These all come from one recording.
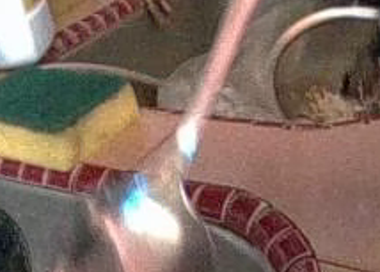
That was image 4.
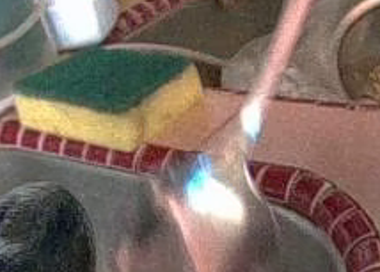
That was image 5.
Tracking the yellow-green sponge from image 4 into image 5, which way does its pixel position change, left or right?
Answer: Right
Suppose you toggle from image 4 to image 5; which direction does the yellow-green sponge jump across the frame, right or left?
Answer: Right
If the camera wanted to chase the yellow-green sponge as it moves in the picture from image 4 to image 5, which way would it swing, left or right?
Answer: Right
